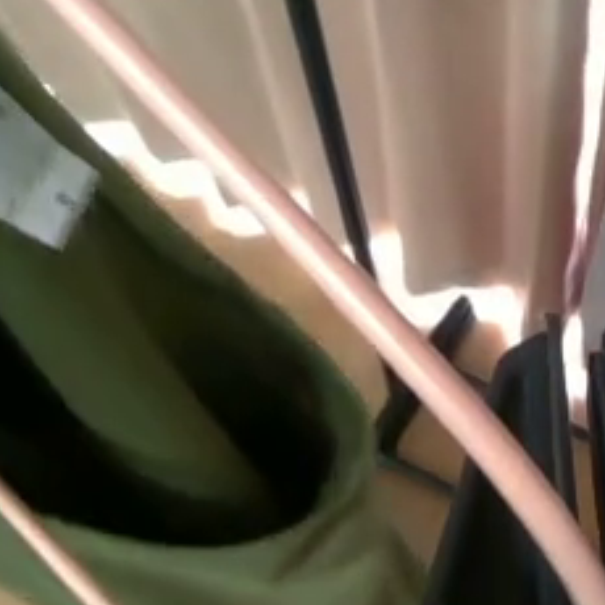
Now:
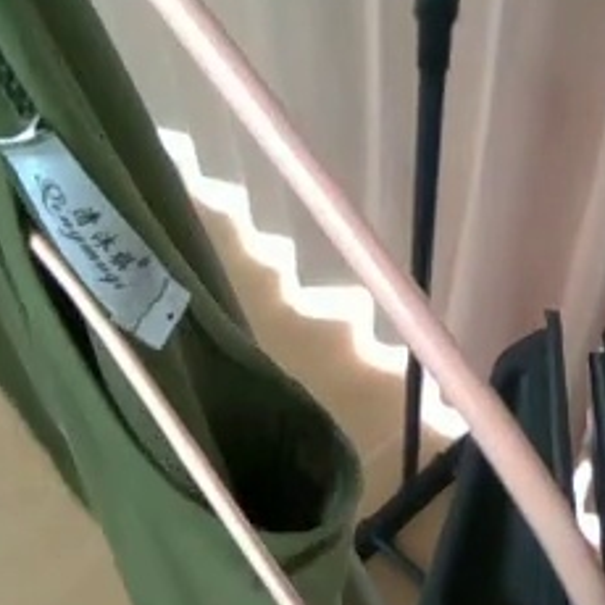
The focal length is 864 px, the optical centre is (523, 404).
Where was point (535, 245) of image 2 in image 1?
[461, 102]
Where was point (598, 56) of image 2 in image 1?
out of view
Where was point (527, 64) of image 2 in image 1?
out of view
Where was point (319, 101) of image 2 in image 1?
out of view
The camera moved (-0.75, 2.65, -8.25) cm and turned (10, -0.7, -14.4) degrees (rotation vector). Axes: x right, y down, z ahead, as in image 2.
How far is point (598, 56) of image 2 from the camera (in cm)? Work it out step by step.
In image 1: out of view, so can't triangulate
Depth by eye ≈ 87.3 cm
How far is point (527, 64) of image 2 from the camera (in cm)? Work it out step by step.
In image 1: out of view, so can't triangulate
Depth by eye ≈ 88.9 cm
